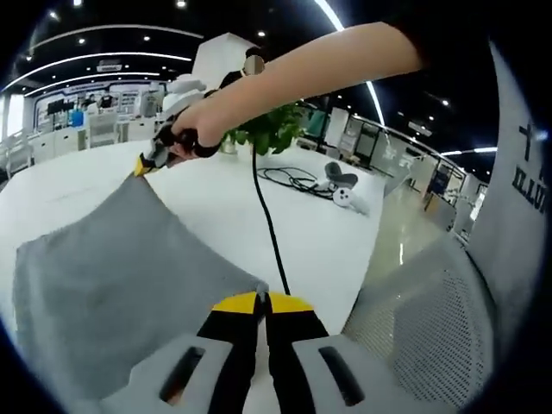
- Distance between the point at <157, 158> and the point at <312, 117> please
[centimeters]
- About 186.4 centimeters.
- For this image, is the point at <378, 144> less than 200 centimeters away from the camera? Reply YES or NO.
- NO.
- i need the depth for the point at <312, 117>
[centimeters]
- About 174.4 centimeters.
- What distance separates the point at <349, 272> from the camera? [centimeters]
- About 29.7 centimeters.
